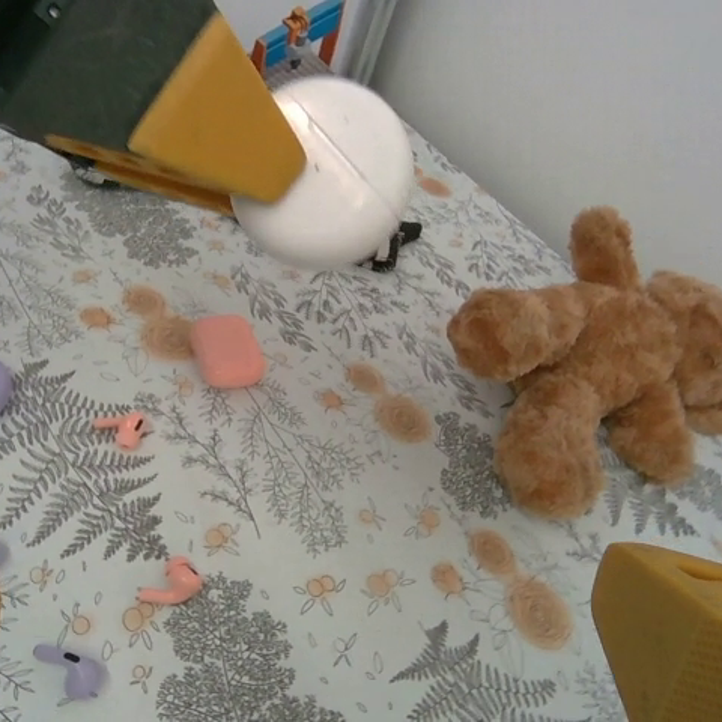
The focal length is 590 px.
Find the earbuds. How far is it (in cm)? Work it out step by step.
Location: (175, 581)
Endpoints: (155, 604), (192, 567)
Size in the image = sqrt((192 - 155)^2 + (604 - 567)^2) = 52 px
Actual size: about 2.5 cm
Depth = focal length * actual size / size in the image = 590 * 2.5 / 52 = 28.4 cm
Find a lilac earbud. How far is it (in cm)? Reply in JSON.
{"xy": [72, 667], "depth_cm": 25.9}
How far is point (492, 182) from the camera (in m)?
0.76
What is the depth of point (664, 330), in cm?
44.2
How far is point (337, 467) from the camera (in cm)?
38.2
